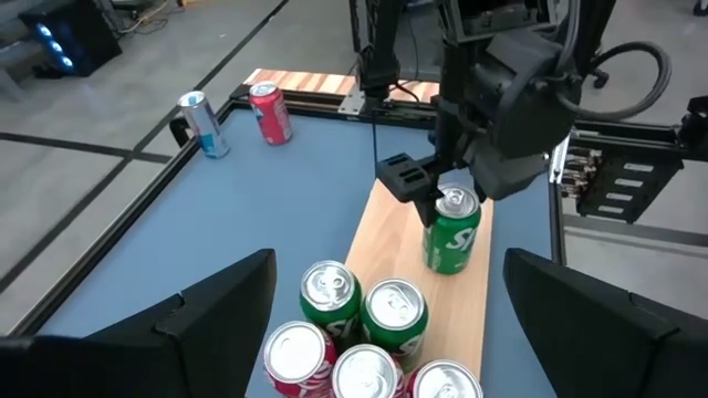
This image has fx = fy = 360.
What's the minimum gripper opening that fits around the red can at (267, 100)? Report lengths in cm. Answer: The breadth of the red can at (267, 100) is about 6.4 centimeters.
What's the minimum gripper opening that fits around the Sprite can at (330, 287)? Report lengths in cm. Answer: The breadth of the Sprite can at (330, 287) is about 5.7 centimeters.
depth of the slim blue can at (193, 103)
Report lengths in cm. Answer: The camera sees the slim blue can at (193, 103) at a depth of 69.2 centimeters.
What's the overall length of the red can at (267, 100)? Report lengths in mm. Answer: Measured end to end, the red can at (267, 100) is approximately 131 millimeters.
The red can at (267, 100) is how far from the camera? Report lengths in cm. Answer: The distance from the camera to the red can at (267, 100) is 72.0 centimeters.
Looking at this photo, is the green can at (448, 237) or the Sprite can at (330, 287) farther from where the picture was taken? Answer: Between the green can at (448, 237) and the Sprite can at (330, 287), the more distant from the lens is the green can.
